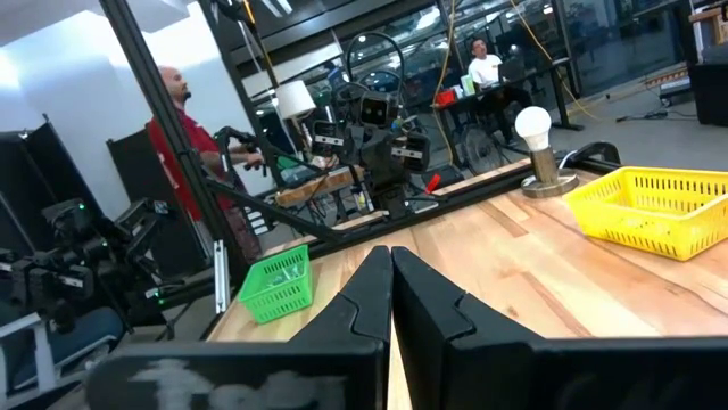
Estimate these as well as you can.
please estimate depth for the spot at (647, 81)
About 413.9 cm.
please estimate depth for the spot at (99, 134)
About 355.6 cm.
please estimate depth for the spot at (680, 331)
About 30.3 cm.
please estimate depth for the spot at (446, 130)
About 392.1 cm.
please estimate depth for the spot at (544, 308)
About 38.7 cm.
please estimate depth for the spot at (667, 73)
About 410.3 cm.
